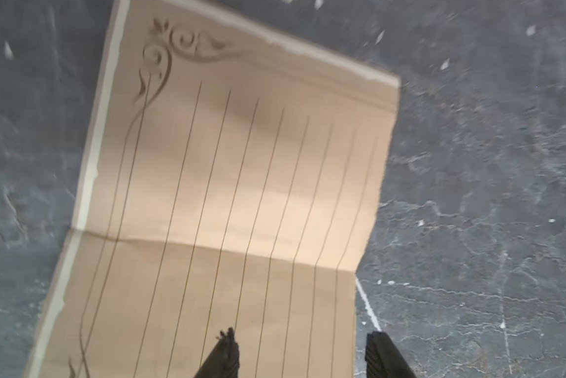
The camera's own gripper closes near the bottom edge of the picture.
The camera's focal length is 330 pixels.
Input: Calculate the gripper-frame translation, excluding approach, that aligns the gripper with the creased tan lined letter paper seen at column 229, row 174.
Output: Approximately 3.2cm left and 2.1cm up.
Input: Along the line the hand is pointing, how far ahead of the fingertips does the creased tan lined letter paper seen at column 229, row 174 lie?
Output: The creased tan lined letter paper seen at column 229, row 174 is 6.7cm ahead.
